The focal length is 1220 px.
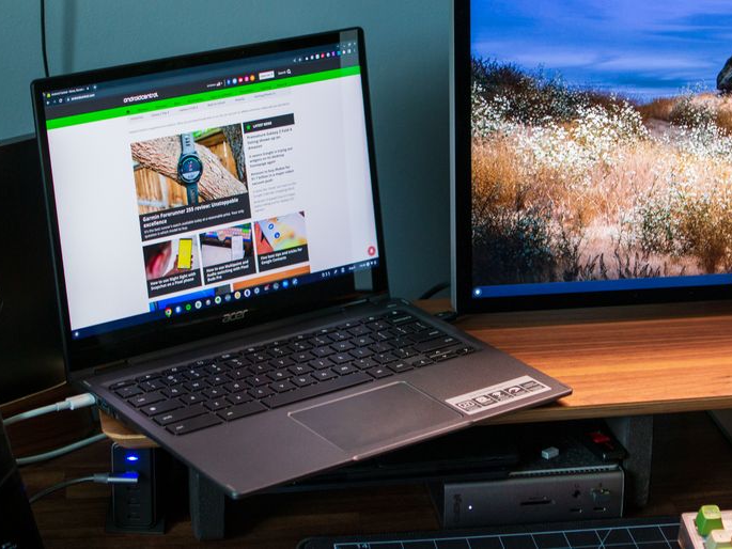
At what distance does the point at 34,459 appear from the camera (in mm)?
1290

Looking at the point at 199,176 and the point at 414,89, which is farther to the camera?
the point at 414,89

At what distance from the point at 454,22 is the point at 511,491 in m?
0.46

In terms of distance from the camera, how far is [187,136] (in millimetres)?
1172

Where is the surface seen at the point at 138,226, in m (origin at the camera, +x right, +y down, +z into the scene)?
(-0.21, -0.04, 1.16)

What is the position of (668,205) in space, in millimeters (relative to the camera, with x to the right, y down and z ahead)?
(317, -72, 1256)

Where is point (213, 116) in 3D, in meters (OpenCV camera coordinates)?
(-0.15, -0.15, 1.18)

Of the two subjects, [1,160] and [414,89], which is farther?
[414,89]

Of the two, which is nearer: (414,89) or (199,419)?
(199,419)

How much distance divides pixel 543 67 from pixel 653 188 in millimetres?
174

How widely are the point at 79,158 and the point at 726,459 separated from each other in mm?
735

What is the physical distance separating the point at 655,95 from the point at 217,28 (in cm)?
49

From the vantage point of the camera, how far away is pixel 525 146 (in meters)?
1.23

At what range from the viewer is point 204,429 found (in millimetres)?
1057

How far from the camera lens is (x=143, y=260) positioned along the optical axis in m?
1.17

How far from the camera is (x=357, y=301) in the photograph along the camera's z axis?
1299 millimetres

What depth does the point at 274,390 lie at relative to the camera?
1126 millimetres

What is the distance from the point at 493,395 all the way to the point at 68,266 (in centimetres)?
40

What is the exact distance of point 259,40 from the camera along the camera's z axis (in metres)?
1.38

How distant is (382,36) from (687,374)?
0.52m

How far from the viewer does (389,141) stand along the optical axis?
4.66 ft
